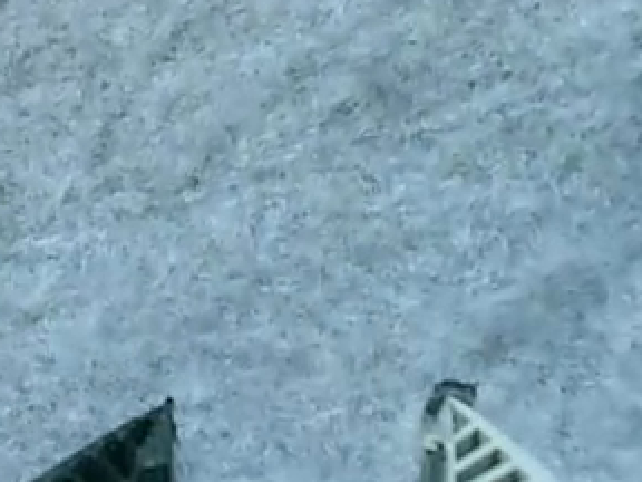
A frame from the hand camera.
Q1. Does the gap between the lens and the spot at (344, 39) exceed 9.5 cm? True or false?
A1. True

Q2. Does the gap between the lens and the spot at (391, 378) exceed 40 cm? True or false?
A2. False

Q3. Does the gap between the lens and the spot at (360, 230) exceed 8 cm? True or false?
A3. True

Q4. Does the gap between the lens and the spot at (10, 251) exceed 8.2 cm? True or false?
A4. True

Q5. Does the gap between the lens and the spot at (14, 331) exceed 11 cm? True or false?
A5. True

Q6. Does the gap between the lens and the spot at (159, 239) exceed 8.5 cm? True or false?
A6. True

